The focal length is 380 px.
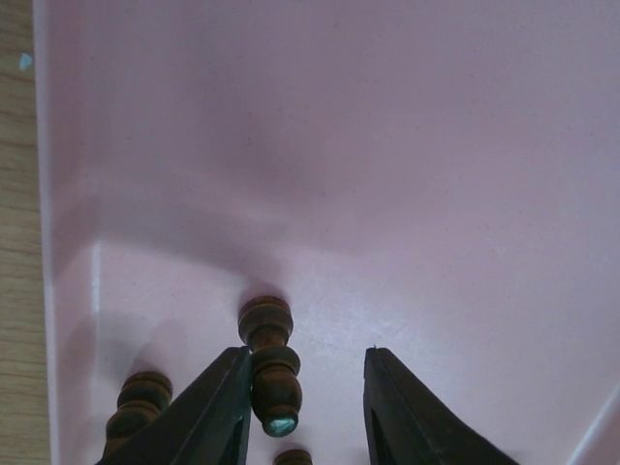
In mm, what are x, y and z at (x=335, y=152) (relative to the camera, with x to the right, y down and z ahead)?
(8, -23, 107)

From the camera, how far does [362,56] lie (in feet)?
0.325

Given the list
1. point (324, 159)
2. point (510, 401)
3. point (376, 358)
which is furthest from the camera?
point (510, 401)

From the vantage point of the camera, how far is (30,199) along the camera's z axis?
0.340 ft

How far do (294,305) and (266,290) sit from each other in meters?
0.011

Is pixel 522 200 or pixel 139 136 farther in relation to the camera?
pixel 522 200

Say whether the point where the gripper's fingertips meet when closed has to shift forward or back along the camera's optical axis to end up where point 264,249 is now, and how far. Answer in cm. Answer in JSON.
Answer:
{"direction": "forward", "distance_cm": 2.0}

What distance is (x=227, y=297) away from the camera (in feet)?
0.392

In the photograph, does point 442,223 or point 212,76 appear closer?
point 212,76

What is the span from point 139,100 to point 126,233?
0.037 meters

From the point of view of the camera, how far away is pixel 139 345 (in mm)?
122

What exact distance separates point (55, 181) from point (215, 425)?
0.230 ft

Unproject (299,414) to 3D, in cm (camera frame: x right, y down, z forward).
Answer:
(-0.2, 6.7, 14.2)

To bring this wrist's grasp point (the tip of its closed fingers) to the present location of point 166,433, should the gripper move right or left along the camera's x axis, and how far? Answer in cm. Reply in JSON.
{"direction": "left", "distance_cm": 2.1}

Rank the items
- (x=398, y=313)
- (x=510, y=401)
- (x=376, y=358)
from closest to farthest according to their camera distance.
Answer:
1. (x=376, y=358)
2. (x=398, y=313)
3. (x=510, y=401)

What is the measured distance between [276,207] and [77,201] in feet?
0.176

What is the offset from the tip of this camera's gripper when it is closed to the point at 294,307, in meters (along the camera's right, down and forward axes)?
(-0.004, -0.010, 0.029)

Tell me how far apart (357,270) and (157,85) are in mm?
78

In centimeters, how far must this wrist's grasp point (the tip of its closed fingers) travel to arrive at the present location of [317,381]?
4.6

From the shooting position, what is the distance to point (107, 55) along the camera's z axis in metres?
0.091

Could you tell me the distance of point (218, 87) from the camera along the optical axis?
0.097 meters

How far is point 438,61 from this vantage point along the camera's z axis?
4.01 inches

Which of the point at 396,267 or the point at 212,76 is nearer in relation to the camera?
the point at 212,76

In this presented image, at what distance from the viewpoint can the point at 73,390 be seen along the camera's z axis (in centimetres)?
11.8

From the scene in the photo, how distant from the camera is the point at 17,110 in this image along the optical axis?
0.095m

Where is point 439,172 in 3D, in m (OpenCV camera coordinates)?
(0.040, -0.019, 0.114)
